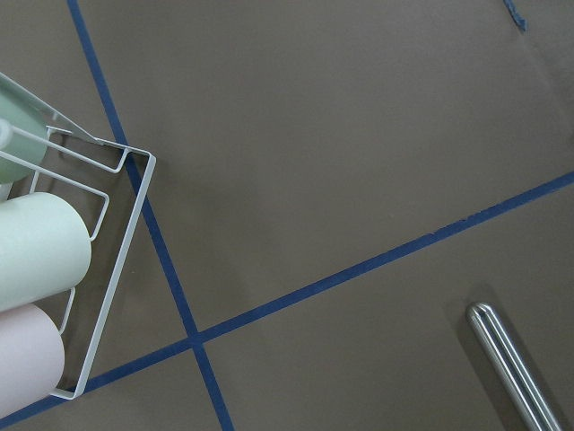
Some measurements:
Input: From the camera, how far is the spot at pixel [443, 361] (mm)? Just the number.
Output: 364
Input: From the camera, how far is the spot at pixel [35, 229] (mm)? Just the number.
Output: 272
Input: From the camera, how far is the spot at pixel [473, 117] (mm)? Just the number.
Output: 397
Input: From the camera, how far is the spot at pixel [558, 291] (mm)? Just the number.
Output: 369
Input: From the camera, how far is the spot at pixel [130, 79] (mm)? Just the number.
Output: 416
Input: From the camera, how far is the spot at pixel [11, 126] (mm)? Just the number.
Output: 244
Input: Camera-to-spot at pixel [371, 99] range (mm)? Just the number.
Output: 403
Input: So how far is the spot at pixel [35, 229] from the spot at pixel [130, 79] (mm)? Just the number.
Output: 205
